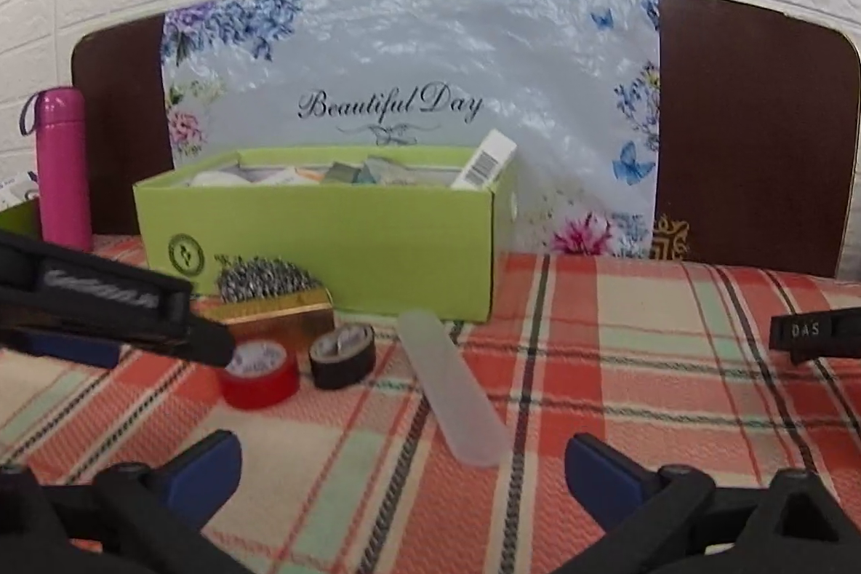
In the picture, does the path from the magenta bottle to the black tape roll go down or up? Down.
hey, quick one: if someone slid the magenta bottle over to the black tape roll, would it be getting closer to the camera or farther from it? Closer.
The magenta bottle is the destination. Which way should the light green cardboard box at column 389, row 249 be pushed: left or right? Left.
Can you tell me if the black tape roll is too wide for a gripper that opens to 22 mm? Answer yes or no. Yes.
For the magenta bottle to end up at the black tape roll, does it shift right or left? Right.
